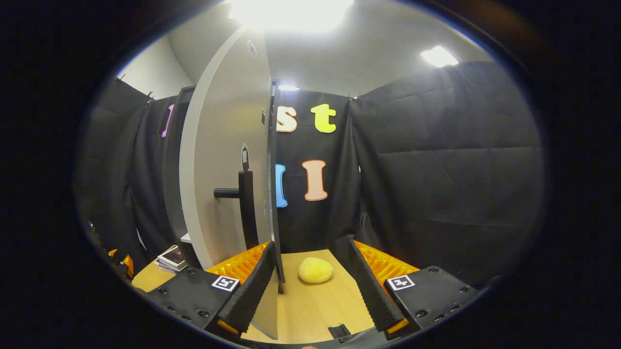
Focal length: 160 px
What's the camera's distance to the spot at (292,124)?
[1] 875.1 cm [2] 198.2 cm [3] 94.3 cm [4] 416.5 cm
3
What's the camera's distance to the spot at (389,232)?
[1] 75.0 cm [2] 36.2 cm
1
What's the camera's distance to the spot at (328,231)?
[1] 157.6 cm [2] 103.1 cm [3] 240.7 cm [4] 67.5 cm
2
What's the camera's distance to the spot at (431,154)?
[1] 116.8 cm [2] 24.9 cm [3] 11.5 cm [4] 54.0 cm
4
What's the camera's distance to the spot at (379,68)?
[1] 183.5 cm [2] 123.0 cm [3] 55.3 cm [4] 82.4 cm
4
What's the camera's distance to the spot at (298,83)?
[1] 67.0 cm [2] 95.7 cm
2
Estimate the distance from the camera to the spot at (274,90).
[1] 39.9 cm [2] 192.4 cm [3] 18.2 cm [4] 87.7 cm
1
